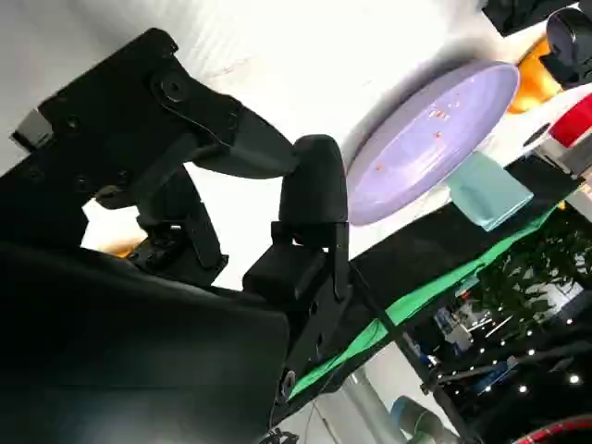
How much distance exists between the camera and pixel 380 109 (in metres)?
0.273

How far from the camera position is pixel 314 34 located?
19.2cm

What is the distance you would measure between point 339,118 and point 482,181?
1.067ft

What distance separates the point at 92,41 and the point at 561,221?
425.3 cm

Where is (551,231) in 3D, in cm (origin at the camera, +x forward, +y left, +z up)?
(355.7, -253.1, -5.9)

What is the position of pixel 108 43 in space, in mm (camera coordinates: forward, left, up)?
(141, 74, 72)

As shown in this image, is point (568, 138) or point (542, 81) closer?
point (542, 81)

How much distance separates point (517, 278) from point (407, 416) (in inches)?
122.13

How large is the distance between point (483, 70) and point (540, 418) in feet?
19.667

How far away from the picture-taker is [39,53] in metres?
0.131

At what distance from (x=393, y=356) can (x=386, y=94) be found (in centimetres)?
182.8

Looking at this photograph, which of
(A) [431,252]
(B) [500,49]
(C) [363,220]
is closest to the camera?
(B) [500,49]

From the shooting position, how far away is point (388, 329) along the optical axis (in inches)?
34.33

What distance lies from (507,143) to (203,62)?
0.568 m

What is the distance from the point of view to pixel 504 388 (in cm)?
500.4

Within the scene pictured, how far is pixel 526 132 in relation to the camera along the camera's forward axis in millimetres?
598

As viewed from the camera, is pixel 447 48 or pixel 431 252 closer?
pixel 447 48

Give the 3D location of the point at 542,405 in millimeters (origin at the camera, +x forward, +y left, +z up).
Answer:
(4708, -3232, -2366)

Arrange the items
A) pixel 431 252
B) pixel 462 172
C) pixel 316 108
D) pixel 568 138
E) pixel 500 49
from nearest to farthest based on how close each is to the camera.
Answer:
pixel 316 108, pixel 500 49, pixel 462 172, pixel 568 138, pixel 431 252

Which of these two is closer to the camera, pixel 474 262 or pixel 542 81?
pixel 542 81

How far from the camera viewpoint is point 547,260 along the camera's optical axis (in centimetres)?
366.8

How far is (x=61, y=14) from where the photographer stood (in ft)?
0.412

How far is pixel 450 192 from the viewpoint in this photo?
0.512m
